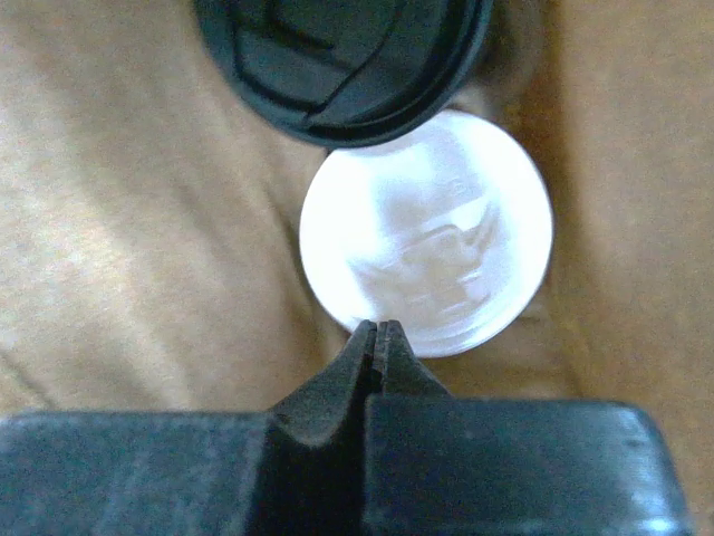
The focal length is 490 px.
<question>Say which is more distant from the camera: the surface at (x=416, y=364) or the surface at (x=80, y=477).</question>
<answer>The surface at (x=416, y=364)</answer>
<question>From this vantage point, how far off is the surface at (x=182, y=424), in meters?</question>
<answer>0.034 meters</answer>
<question>what is distance of the surface at (x=13, y=488) to the camera
(Unit: meters)</question>
<answer>0.032 meters</answer>
<question>Quick one: depth of the surface at (x=232, y=456), in meters?</question>
<answer>0.032 meters</answer>
<question>what depth is the surface at (x=2, y=440) at
(Unit: meters)</question>
<answer>0.035 meters</answer>
<question>Judge whether the surface at (x=613, y=460) lies more than 0.06 meters away from the camera.</question>
<answer>No</answer>
<question>Determine the distance from the surface at (x=613, y=460) to the surface at (x=182, y=424). (Unit: meters)</question>
<answer>0.029 meters</answer>
